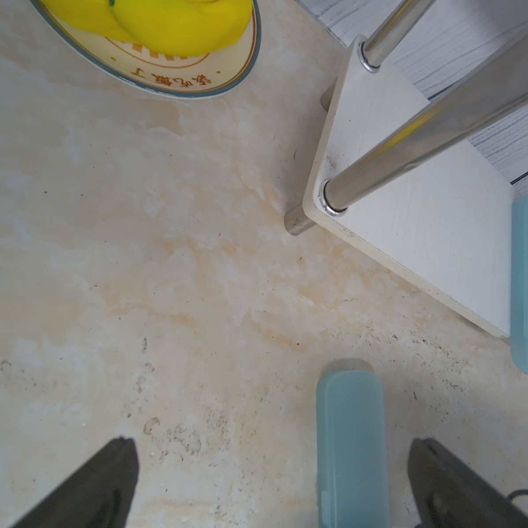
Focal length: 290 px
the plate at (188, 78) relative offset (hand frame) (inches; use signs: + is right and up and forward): -2.6, 4.7, 9.6
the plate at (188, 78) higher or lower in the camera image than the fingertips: higher
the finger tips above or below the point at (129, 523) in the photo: above
